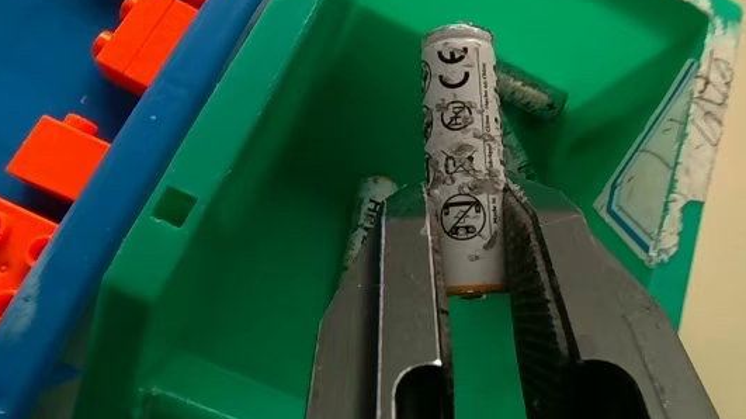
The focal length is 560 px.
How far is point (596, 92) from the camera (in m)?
0.210
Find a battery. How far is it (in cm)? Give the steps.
Location: (461, 107)
Opposite edges: (426, 160), (502, 157)
Apparent size = √((502 − 426)² + (160 − 157)²) = 76 px
Actual size ≈ 1.4 cm
Distance from the camera = focal length × actual size ÷ apparent size = 560 × 1.4 ÷ 76 = 10.3 cm
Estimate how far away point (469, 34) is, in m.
0.116
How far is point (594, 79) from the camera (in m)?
0.206
